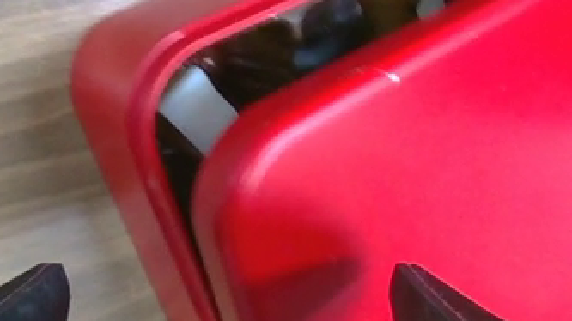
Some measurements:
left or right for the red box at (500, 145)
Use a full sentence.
Measured against the claw, the red box at (500, 145) lies right.
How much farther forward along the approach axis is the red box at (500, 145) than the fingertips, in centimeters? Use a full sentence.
The along-axis distance from the fingertips to the red box at (500, 145) works out to 4.0 cm.
